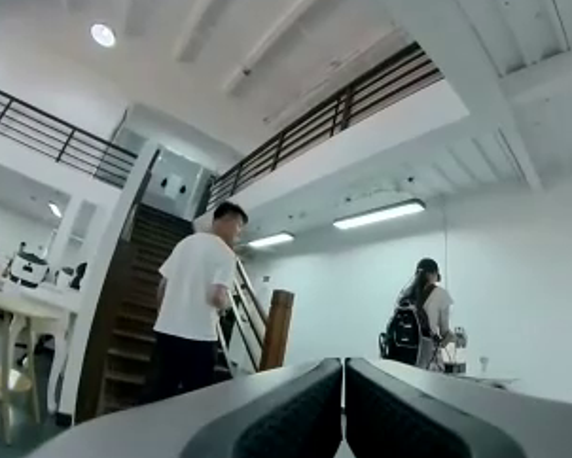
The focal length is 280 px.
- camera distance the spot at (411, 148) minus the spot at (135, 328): -0.80m
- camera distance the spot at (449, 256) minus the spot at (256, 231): -2.76m
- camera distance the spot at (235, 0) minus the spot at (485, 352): 2.74m
